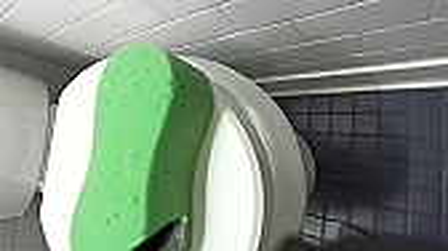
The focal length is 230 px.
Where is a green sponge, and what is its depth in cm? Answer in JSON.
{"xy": [156, 108], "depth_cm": 19.8}
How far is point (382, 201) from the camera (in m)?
0.504
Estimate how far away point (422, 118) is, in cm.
48.4
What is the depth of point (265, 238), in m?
0.212
